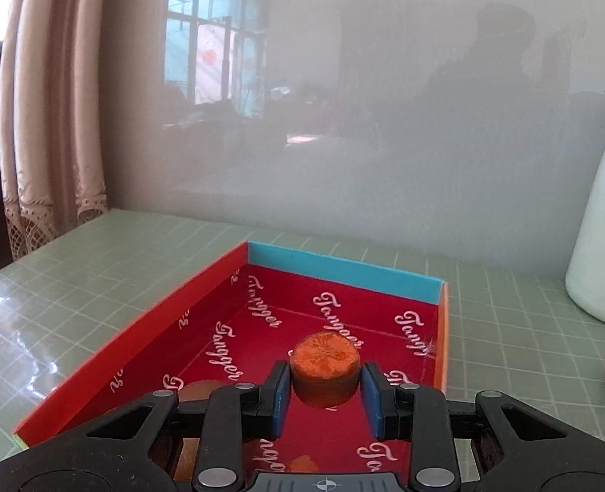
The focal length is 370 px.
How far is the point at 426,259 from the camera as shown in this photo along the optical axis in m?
0.420

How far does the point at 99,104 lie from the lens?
0.574 meters

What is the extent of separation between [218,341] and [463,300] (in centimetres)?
23.5

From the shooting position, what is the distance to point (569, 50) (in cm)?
32.1

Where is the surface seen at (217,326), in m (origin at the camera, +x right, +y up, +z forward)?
(-0.066, -0.061, 0.276)

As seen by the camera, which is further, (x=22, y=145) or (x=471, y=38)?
(x=22, y=145)

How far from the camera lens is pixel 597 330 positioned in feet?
0.947

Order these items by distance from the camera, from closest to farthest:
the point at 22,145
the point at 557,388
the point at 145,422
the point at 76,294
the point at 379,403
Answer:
the point at 145,422, the point at 379,403, the point at 557,388, the point at 76,294, the point at 22,145

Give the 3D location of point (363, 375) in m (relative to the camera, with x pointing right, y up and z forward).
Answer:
(0.022, -0.046, 0.125)

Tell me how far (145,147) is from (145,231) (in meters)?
0.182

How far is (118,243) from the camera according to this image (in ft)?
1.433

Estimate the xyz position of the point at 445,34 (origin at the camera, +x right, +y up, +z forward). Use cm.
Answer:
(16.8, 26.4, 37.6)

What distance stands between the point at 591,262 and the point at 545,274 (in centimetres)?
11.3

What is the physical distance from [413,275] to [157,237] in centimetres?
33.6

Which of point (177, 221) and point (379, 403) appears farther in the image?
point (177, 221)

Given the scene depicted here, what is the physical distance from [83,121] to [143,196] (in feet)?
0.570

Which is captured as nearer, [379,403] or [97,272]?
[379,403]

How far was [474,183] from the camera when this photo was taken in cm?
42.4

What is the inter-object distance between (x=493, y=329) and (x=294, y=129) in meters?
0.348

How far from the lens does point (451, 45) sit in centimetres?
37.9

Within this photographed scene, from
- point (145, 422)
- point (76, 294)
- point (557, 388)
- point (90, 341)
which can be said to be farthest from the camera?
point (76, 294)

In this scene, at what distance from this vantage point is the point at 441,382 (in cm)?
15.8

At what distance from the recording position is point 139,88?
1.768 ft
